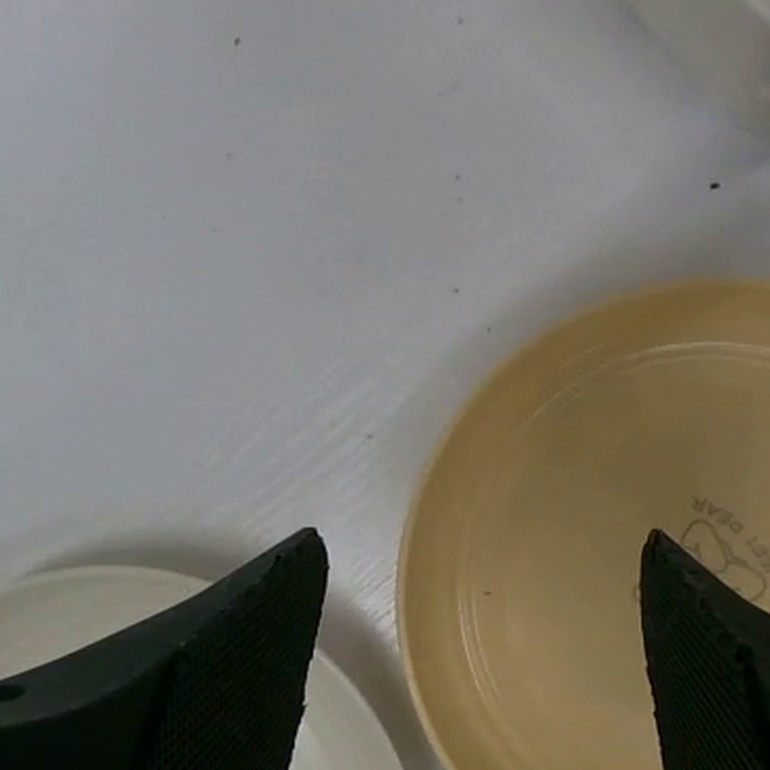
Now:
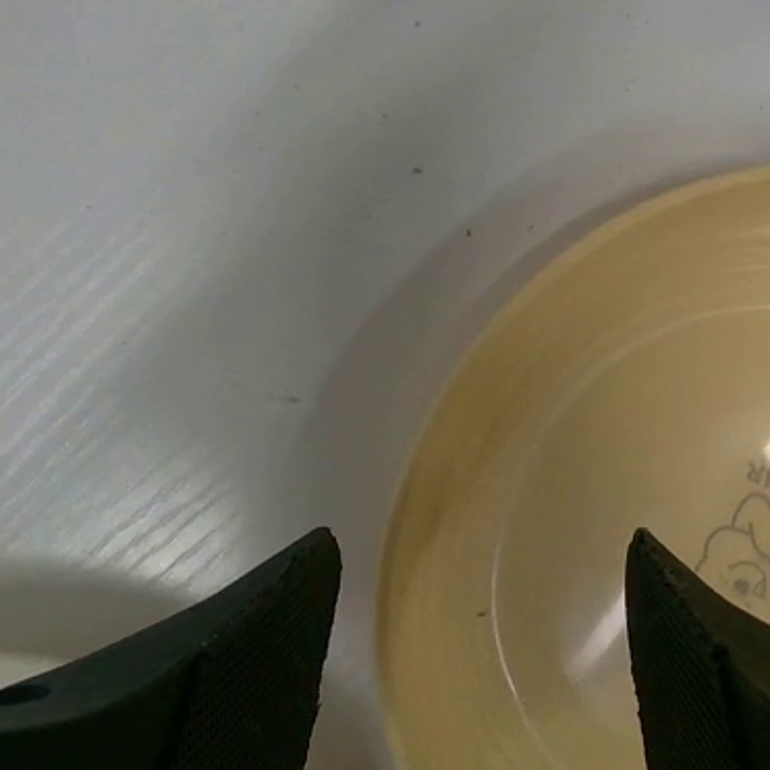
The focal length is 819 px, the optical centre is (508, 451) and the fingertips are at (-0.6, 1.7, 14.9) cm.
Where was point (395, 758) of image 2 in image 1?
[414, 699]
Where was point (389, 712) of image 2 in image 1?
[409, 665]
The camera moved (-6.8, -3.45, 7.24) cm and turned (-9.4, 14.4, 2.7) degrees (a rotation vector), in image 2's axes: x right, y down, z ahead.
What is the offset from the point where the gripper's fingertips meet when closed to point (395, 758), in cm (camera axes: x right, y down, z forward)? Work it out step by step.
Match in image 1: (414, 699)
Lens distortion: small
Without the rotation = (414, 699) rotated by (9.4, -14.4, -2.7) degrees = (211, 577)
Disparity in x = 211 - 395 = -184 px
Pixels from centre = 211 - 508 = -297 px
Depth = (focal length * move right - pixels from centre * move ahead) / disparity = (819 * (-6.8) - (-297) * 7.24) / (-184) = (-5569.2 - (-2150.28)) / (-184) = -3418.92 / (-184) = 18.6 cm
Right of the camera = (x - centre x) * depth / focal length = (395 - 508) * 18.6 / 819 = -2.6 cm
Down from the camera = (y - centre y) * depth / focal length = (758 - 451) * 18.6 / 819 = 7.0 cm
From the fingertips = (right, down, depth) - fingertips = (-2.6, 7.0, 18.6) - (-0.6, 1.7, 14.9) = (-2.0, 5.3, 3.7) cm
Between the fingers? no
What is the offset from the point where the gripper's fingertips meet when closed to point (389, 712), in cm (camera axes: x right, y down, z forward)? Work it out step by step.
Match in image 1: (409, 665)
Lens distortion: small
Without the rotation = (409, 665) rotated by (9.4, -14.4, -2.7) degrees = (203, 544)
Disparity in x = 203 - 389 = -186 px
Pixels from centre = 203 - 508 = -305 px
Depth = (focal length * move right - pixels from centre * move ahead) / disparity = (819 * (-6.8) - (-305) * 7.24) / (-186) = (-5569.2 - (-2208.2)) / (-186) = -3361 / (-186) = 18.1 cm
Right of the camera = (x - centre x) * depth / focal length = (389 - 508) * 18.1 / 819 = -2.6 cm
Down from the camera = (y - centre y) * depth / focal length = (712 - 451) * 18.1 / 819 = 5.8 cm
From the fingertips = (right, down, depth) - fingertips = (-2.6, 5.8, 18.1) - (-0.6, 1.7, 14.9) = (-2.0, 4.1, 3.2) cm
Between the fingers? no
